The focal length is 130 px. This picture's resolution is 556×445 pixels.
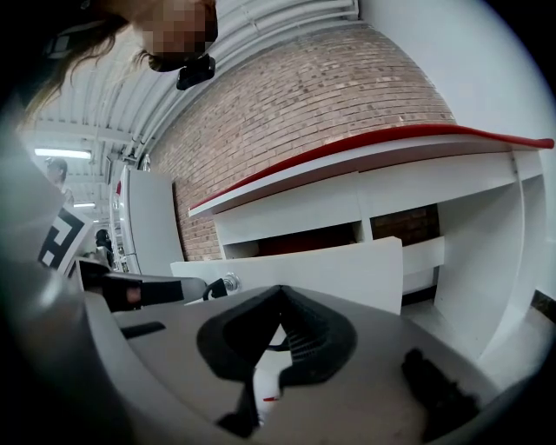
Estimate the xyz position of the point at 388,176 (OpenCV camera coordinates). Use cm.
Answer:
(17.6, -7.6, 17.6)

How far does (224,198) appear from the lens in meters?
0.206

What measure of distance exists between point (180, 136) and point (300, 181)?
1977 mm

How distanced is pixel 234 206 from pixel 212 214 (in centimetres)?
7.3

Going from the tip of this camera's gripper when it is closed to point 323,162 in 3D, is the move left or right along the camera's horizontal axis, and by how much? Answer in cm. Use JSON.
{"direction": "right", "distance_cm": 5.6}

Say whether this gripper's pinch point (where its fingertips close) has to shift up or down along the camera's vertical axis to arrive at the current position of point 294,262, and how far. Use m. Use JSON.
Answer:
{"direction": "up", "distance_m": 0.020}

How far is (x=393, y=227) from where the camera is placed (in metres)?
0.606

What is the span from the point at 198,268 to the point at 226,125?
50.63 inches

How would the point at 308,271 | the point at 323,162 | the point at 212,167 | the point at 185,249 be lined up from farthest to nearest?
1. the point at 185,249
2. the point at 212,167
3. the point at 323,162
4. the point at 308,271

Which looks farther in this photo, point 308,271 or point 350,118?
point 350,118

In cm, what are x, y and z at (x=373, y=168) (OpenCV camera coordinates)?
(14.7, -8.8, 18.0)

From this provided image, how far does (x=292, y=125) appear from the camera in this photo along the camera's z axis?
762 millimetres

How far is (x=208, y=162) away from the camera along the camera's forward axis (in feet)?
3.460

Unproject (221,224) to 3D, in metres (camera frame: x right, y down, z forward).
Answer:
(-0.147, 0.006, 0.295)

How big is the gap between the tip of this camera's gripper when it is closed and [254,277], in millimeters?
23

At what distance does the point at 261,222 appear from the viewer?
0.832ft

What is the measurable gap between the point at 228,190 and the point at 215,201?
1.26 inches

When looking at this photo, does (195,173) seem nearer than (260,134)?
No

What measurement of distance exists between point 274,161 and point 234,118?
618 millimetres

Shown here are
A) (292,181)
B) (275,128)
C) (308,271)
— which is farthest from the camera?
(275,128)

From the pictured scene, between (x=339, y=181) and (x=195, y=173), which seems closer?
(x=339, y=181)

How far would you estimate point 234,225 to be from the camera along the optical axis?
28.0cm

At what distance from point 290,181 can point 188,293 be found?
184 mm

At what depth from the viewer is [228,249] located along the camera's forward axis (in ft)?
1.011

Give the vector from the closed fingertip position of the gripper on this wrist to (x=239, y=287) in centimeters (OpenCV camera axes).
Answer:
(-3.8, 1.5, 1.8)

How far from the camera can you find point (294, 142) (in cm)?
77.0

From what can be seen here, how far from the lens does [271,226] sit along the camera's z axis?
24.6 cm
